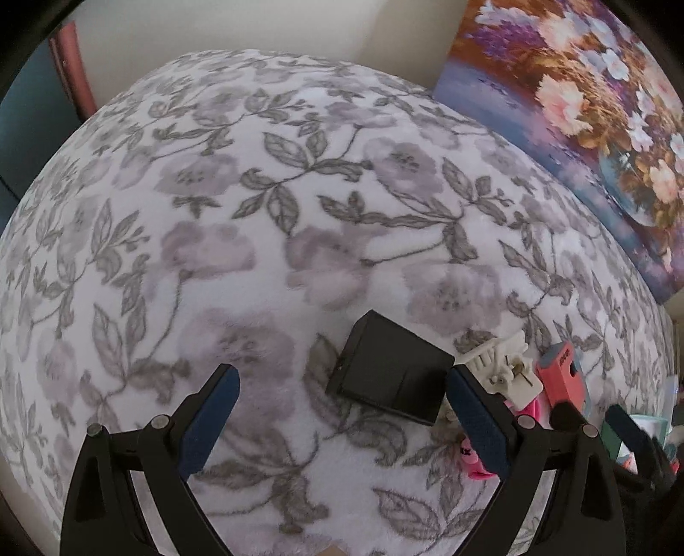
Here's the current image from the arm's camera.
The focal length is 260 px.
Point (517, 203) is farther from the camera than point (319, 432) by 7.7 cm.
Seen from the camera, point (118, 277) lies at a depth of 13.3 cm.
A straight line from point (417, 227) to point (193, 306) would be 15.2 cm long.
